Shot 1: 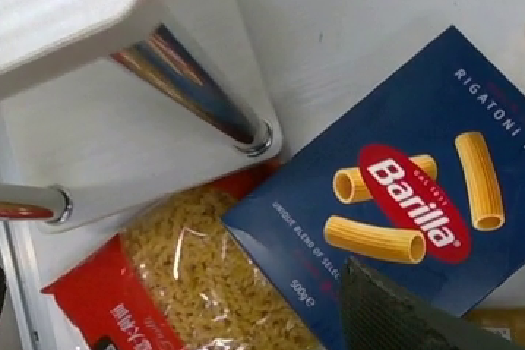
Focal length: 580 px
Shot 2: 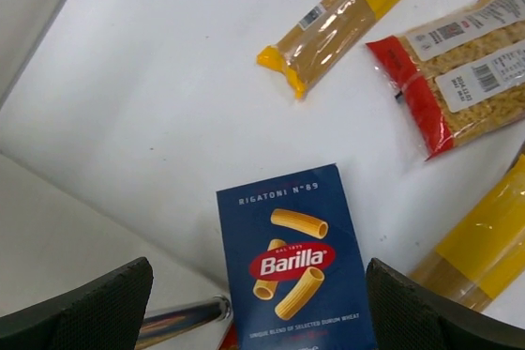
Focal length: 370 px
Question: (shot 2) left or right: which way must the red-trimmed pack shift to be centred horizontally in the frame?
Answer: left

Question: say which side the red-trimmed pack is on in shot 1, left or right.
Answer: left

